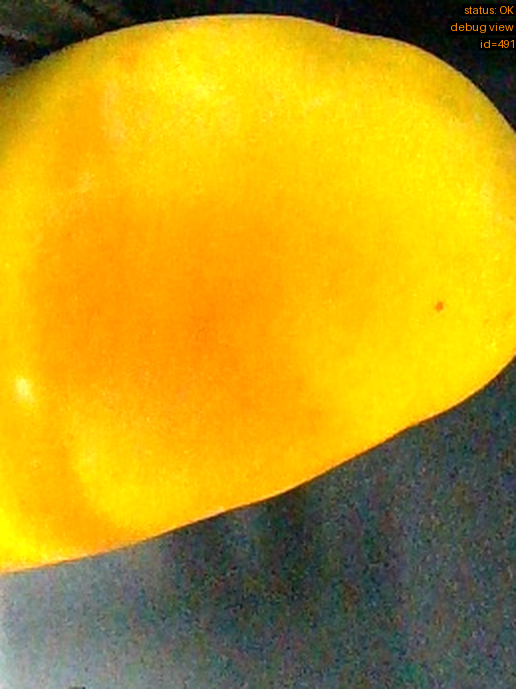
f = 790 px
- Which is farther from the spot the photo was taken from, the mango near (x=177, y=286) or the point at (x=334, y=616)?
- the point at (x=334, y=616)
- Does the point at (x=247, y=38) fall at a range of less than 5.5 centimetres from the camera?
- no
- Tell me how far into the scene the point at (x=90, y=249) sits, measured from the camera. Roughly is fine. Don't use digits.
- eight centimetres
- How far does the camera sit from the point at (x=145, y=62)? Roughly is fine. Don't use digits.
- eight centimetres
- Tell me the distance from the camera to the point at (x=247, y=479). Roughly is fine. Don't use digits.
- nine centimetres
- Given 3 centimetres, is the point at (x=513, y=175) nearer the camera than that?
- no
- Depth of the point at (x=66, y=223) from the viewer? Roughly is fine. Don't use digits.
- eight centimetres
